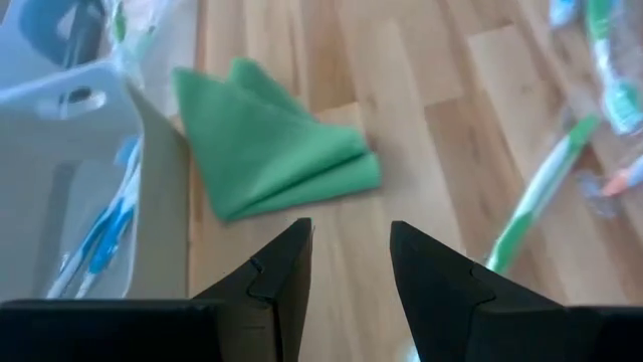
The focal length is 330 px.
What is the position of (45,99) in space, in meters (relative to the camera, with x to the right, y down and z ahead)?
(-0.207, -0.063, 0.240)

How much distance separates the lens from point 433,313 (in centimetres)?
7.4

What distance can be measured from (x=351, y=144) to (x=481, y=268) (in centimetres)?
15.7

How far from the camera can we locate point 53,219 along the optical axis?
277mm

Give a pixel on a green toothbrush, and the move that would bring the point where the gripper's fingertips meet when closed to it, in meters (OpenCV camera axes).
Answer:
(538,191), offset (0.114, -0.014, 0.077)

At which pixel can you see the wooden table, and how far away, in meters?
(422, 121), 0.230 meters

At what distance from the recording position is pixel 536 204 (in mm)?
185

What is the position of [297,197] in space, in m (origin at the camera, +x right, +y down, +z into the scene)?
(-0.018, 0.010, 0.228)

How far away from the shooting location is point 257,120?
250mm

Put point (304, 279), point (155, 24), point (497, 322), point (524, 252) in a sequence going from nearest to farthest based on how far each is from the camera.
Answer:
point (497, 322) → point (304, 279) → point (524, 252) → point (155, 24)

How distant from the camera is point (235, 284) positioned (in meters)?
0.07

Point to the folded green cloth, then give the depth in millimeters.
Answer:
(269, 151), 243 millimeters

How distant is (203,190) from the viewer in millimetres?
261

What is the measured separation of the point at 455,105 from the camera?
227mm

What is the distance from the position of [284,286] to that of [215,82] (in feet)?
0.75

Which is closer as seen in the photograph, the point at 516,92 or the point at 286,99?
the point at 516,92

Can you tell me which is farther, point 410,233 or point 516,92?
point 516,92

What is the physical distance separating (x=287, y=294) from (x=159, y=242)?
0.18 metres

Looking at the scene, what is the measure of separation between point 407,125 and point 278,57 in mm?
135

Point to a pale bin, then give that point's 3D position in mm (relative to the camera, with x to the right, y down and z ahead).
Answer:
[91, 162], at (-212, -19, 295)

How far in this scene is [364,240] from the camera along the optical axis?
21.1 centimetres
